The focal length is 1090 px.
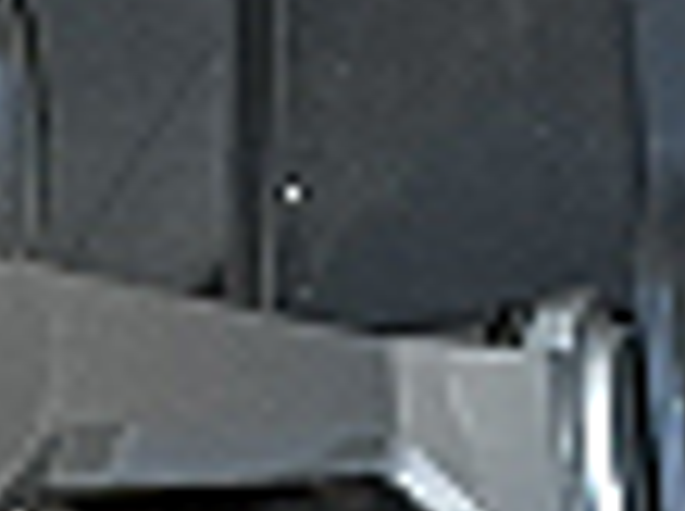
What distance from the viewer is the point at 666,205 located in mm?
426

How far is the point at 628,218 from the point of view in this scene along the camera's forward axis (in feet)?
1.415

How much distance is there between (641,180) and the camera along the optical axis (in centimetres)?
43.4

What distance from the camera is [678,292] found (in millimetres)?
410

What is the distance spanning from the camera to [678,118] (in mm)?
433
